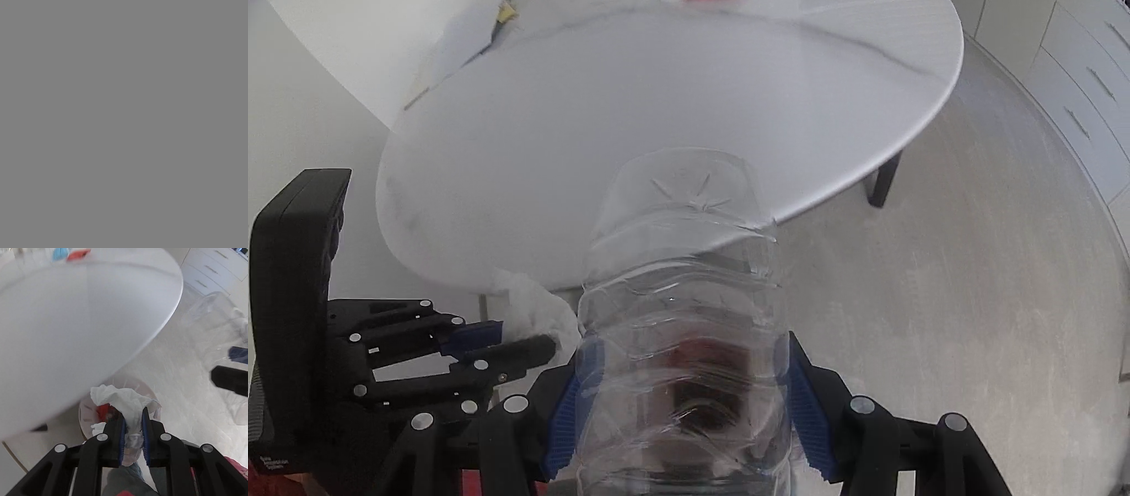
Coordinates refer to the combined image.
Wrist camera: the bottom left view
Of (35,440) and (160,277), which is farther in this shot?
(35,440)

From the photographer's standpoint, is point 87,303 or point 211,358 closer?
point 87,303

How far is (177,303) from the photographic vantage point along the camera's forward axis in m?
0.265

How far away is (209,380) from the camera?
1.062 m

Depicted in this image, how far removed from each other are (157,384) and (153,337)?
0.805m

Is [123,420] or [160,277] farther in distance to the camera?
[160,277]

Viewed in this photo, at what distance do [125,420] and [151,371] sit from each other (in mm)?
945

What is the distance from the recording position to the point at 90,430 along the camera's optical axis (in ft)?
1.326

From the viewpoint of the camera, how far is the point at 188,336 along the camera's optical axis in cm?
119.3

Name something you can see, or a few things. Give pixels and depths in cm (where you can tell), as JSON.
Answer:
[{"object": "round white counter", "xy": [65, 329], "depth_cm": 20.7}, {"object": "crumpled white tissue", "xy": [122, 399], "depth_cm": 10.3}, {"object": "pale floor", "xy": [191, 412], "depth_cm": 94.6}, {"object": "clear plastic bag", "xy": [149, 390]}]

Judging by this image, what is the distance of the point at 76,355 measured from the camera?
0.194 meters

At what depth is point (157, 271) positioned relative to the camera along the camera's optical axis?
311 millimetres

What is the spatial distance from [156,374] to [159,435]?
0.965 metres

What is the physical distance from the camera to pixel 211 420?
3.091 ft

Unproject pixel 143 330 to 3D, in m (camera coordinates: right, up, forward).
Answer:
(0.033, 0.072, 0.223)

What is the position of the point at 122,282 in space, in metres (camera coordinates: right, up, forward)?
(-0.008, 0.211, 0.267)

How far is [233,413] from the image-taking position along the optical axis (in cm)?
98.7

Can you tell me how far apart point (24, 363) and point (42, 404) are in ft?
0.256
